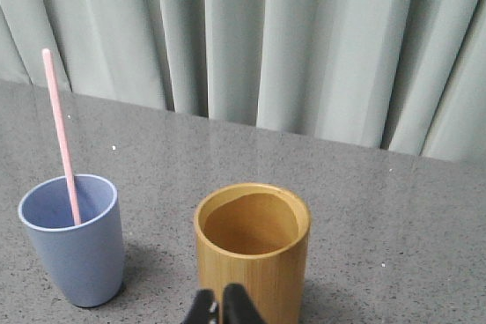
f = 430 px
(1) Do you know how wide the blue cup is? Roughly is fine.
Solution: 7 centimeters
